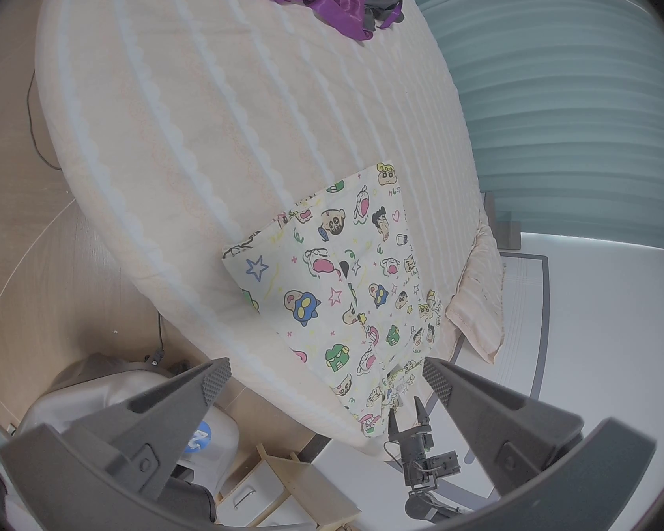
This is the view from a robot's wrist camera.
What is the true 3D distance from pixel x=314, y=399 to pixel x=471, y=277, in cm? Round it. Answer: The vector from pixel x=314, y=399 to pixel x=471, y=277 has a length of 80 centimetres.
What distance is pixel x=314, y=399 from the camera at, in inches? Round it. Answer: From the lens, pixel x=314, y=399 is about 12 inches away.
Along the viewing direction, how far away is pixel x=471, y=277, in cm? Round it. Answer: The z-distance from the camera to pixel x=471, y=277 is 78 centimetres.
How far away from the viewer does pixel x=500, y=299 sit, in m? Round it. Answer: From the lens, pixel x=500, y=299 is about 0.93 metres away.
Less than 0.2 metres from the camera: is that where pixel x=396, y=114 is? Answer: no
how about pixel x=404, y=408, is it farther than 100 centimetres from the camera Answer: no
